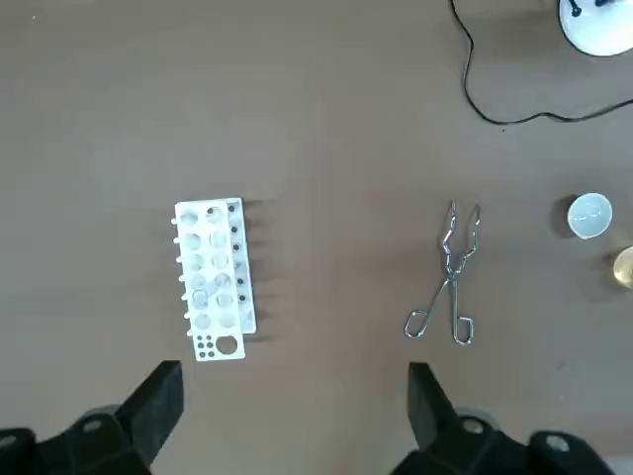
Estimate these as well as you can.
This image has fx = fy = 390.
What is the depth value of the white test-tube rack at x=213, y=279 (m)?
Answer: Its depth is about 0.521 metres.
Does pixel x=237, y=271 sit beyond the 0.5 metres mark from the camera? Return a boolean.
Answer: True
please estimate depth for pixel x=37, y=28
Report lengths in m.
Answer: Maybe 0.560 metres.
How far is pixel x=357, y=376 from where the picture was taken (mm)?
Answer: I'd estimate 645 millimetres.
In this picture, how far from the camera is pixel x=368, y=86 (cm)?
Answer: Around 56.4 centimetres.
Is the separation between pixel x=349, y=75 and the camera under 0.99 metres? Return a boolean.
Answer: True
